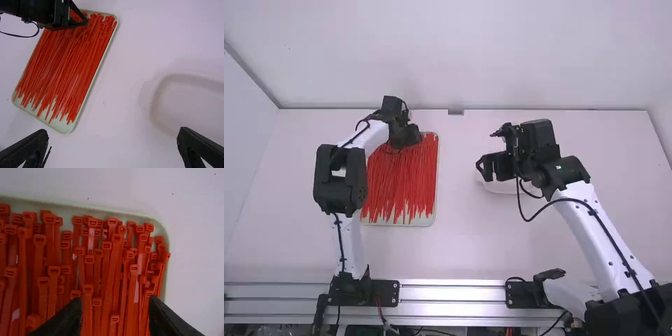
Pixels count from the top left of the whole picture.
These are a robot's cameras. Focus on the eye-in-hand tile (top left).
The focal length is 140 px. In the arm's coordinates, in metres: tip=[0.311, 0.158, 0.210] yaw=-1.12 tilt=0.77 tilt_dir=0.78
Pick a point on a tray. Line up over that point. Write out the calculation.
Tray: at (70, 130)
Spot straight below the gripper: (144, 127)
Error right in the image ≈ -0.197 m
Error up in the image ≈ -0.009 m
Image right, in the arm's axes = (cos(yaw), sin(yaw)) = (cos(-1.12), sin(-1.12)) = (0.436, -0.900)
Image up, in the arm's axes = (-sin(yaw), cos(yaw)) = (0.900, 0.436)
Move = error right × image right + error up × image up = -0.197 × (0.436, -0.900) + (-0.009) × (0.900, 0.436) = (-0.094, 0.173) m
Target = tip + move = (0.311, 0.158) + (-0.094, 0.173) = (0.217, 0.331) m
Distance to move = √((-0.094)² + 0.173²) = 0.197 m
Lined up before the move (within 0.02 m)? 0.197 ≥ 0.02, so no
